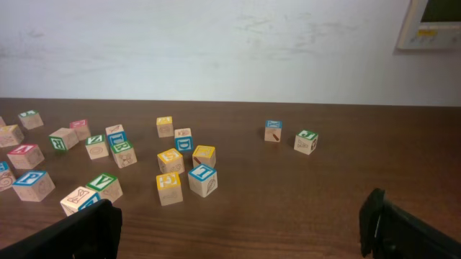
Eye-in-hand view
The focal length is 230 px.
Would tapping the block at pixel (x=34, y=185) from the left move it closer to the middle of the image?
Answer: yes
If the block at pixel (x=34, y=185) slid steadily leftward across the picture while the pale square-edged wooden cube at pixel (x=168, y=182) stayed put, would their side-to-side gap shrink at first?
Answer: no
